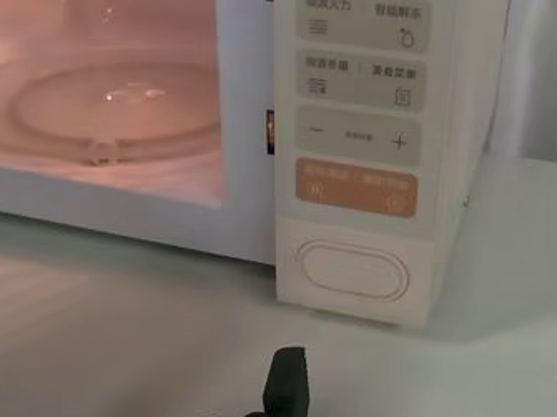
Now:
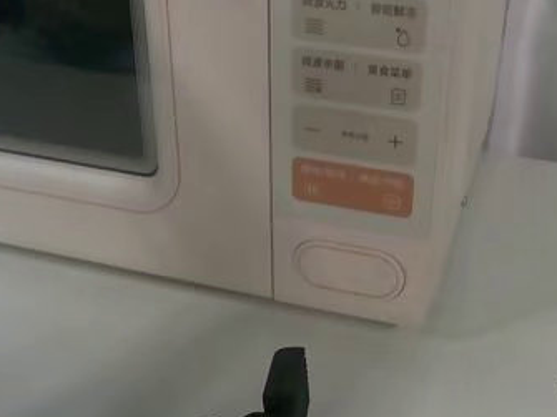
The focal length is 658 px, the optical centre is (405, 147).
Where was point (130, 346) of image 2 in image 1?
[132, 345]
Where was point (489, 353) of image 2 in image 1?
[491, 353]
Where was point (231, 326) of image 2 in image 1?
[234, 326]
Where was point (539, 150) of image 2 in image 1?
[541, 151]
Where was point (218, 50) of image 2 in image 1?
[222, 50]
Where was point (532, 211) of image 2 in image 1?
[534, 212]
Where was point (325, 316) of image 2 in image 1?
[327, 316]
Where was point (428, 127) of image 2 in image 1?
[431, 127]
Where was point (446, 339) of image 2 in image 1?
[448, 340]
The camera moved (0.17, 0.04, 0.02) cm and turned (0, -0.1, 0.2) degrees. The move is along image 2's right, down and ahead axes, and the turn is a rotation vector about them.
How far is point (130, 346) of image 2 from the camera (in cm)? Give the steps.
In image 1: (132, 345)
Lens distortion: small
With the camera's turn undone = (132, 345) rotated by (0, 0.1, -0.2) degrees = (134, 346)
Disparity in x = 134 - 130 = 4 px, too small to triangulate
Depth by eye: about 32.4 cm
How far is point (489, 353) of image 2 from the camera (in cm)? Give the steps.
In image 1: (491, 353)
Lens distortion: small
With the camera's turn undone = (491, 353) rotated by (0, 0.1, -0.2) degrees = (493, 353)
Disparity in x = 493 - 489 = 4 px, too small to triangulate
Depth by eye: about 34.0 cm
